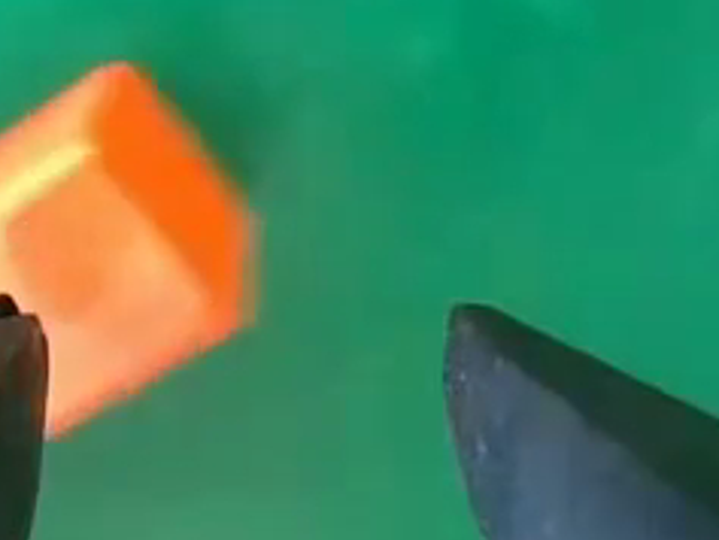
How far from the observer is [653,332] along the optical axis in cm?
21.6

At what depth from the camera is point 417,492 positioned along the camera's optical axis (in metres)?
0.23

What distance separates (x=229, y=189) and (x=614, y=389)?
10.1 centimetres

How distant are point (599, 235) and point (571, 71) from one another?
1.37 inches

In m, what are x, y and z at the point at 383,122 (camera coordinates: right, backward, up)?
(0.004, -0.183, 0.027)

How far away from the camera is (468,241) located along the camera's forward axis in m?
0.20

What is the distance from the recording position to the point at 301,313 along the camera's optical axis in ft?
0.65

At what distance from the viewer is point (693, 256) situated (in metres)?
0.21

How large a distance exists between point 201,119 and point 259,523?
0.09 metres

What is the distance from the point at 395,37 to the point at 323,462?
0.304ft

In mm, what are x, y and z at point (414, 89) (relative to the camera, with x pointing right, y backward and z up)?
(9, -181, 33)

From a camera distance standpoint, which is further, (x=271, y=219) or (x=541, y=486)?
(x=271, y=219)

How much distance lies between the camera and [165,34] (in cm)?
16.5

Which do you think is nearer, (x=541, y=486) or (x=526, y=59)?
(x=541, y=486)

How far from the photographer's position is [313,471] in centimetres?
21.7

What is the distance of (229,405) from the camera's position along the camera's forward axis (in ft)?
0.67

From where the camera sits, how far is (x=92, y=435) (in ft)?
0.65

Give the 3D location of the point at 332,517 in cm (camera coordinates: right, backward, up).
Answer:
(-0.7, -22.4, -5.4)

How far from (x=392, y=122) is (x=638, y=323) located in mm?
69
